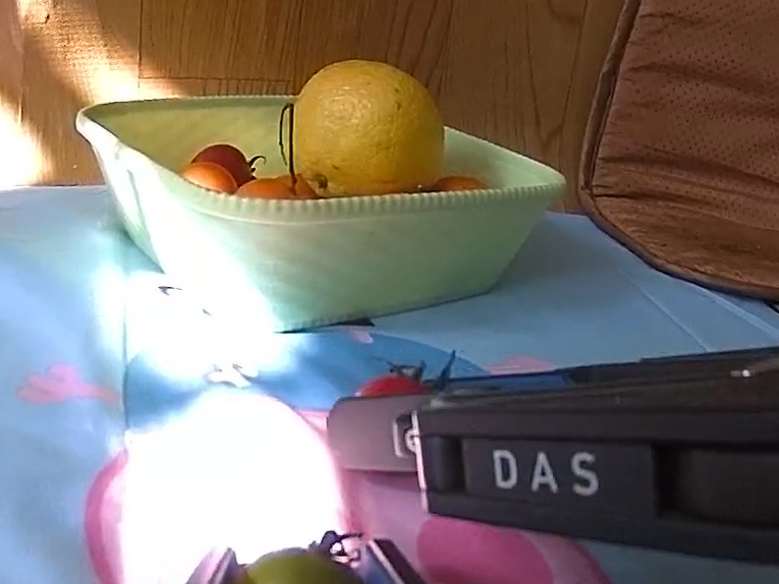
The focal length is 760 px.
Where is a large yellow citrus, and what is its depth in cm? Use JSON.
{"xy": [369, 132], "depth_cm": 28.6}
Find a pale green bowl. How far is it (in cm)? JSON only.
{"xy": [283, 266], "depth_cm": 24.6}
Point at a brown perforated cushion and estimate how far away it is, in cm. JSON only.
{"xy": [770, 95], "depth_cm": 44.1}
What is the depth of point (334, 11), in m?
0.40
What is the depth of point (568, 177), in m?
0.47
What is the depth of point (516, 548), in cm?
18.4
